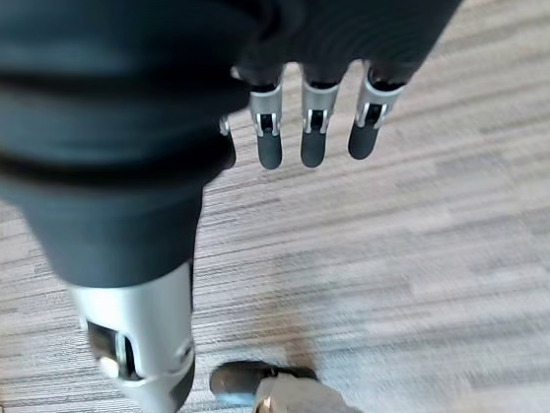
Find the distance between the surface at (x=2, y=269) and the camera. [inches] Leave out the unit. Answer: 28.2
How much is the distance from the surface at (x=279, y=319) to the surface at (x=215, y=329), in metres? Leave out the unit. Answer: 0.128
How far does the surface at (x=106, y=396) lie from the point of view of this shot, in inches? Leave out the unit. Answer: 22.8
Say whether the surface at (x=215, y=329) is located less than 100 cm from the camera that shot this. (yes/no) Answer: Yes.
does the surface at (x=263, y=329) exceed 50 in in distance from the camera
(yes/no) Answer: No.
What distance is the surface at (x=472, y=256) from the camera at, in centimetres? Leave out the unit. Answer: 55.2
